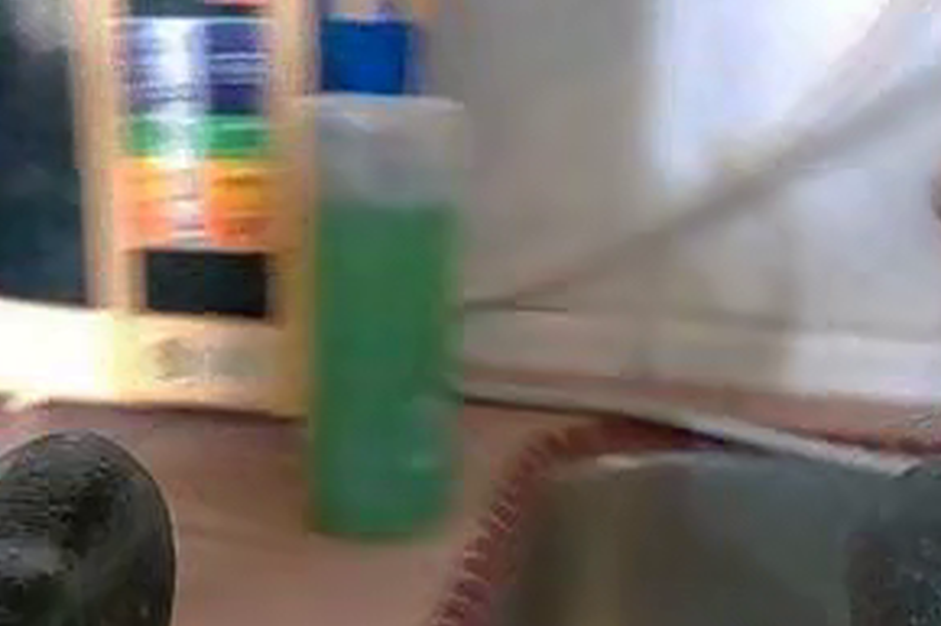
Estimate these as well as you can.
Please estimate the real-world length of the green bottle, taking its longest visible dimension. roughly 19.4 centimeters
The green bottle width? roughly 5.2 centimeters
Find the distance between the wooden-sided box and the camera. roughly 55.4 centimeters
